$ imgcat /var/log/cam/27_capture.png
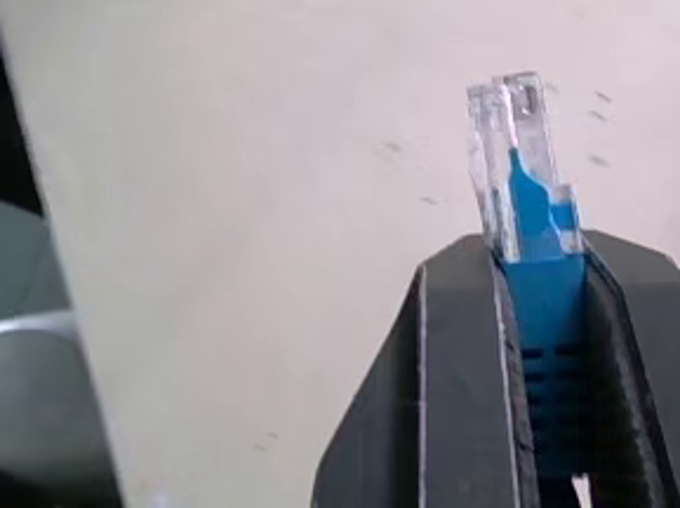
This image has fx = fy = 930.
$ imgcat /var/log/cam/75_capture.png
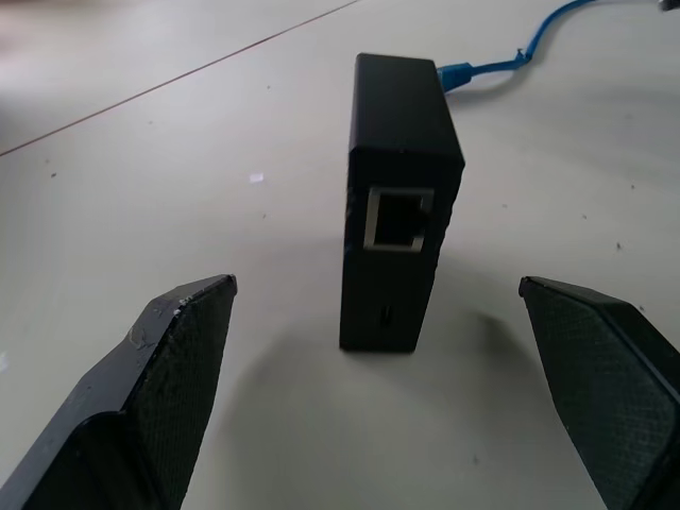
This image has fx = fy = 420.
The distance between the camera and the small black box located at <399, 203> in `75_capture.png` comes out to 79 millimeters.
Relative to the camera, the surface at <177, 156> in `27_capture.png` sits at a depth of 239 millimeters.
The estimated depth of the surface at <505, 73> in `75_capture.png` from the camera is 215 millimeters.
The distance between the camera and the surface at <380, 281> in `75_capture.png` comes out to 90 millimeters.
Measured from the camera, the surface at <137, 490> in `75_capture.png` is 62 millimeters away.
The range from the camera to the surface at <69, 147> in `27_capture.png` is 258 millimeters.
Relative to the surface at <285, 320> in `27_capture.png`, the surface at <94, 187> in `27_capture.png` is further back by 36 millimeters.
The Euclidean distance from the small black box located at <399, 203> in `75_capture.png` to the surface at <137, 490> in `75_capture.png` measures 64 millimeters.
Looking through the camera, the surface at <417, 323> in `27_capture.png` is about 77 millimeters away.
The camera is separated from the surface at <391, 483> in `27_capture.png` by 65 millimeters.
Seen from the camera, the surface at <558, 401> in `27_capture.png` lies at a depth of 83 millimeters.
